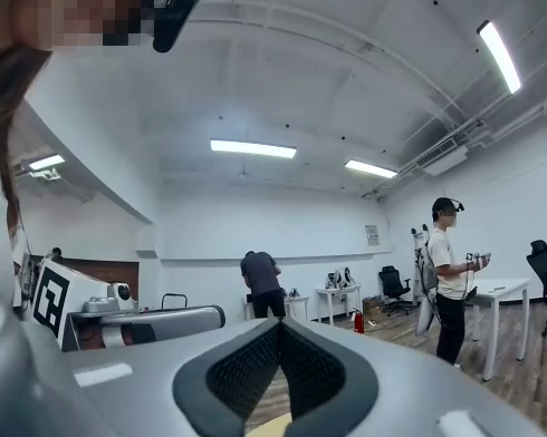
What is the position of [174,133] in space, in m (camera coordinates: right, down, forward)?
(-1.501, -1.321, 2.280)

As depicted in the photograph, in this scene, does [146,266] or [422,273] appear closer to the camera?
[422,273]

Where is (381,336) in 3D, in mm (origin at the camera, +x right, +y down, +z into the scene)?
(1457, 1574, 1700)

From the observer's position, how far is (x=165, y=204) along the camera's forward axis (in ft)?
9.65

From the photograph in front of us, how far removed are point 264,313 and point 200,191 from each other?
252.5cm

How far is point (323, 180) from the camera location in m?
3.42

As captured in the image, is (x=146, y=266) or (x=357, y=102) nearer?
(x=357, y=102)

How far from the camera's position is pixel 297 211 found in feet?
11.07

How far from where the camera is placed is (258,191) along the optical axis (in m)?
3.35

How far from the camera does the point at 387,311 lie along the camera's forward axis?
2.56m

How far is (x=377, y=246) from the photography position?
11.412ft

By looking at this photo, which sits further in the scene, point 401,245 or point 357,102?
point 401,245

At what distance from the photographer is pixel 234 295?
2757 millimetres

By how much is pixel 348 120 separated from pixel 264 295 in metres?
2.69

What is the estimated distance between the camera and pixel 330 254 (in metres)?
3.22

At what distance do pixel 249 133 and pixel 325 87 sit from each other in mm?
1242

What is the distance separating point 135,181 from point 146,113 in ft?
3.15

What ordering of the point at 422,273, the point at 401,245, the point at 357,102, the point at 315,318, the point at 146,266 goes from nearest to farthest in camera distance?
the point at 422,273 → the point at 357,102 → the point at 146,266 → the point at 315,318 → the point at 401,245

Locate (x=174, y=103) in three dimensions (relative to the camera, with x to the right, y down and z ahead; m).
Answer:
(-1.295, -1.535, 1.853)

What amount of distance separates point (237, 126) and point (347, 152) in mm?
1939

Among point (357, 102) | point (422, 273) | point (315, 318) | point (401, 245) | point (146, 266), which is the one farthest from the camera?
point (401, 245)

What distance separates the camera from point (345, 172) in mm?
3354

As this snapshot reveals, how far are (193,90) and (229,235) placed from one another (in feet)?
7.50
